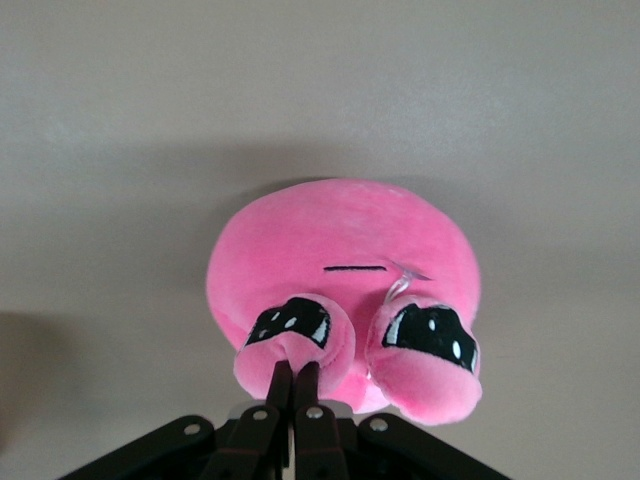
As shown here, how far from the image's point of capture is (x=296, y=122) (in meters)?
0.319

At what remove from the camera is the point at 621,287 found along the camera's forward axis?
34.3 cm

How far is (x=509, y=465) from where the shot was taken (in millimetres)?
397

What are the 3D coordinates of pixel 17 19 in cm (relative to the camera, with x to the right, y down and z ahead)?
(-24.3, -17.7, 30.8)

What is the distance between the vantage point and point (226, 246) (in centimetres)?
24.8

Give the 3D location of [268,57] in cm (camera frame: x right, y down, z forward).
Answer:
(-4.3, -14.7, 30.7)

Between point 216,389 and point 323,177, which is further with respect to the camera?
point 216,389

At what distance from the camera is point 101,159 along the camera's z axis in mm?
334

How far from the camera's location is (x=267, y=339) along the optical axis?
16.3 centimetres

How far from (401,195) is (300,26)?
6.29 inches

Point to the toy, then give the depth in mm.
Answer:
[345, 235], 217 mm

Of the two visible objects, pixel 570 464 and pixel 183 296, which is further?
pixel 570 464

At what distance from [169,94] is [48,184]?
140mm

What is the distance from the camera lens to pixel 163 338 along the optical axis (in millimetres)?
377

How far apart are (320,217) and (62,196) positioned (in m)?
0.261

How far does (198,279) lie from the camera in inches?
14.13

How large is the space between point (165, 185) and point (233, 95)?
0.322 feet

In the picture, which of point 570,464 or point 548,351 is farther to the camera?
point 570,464
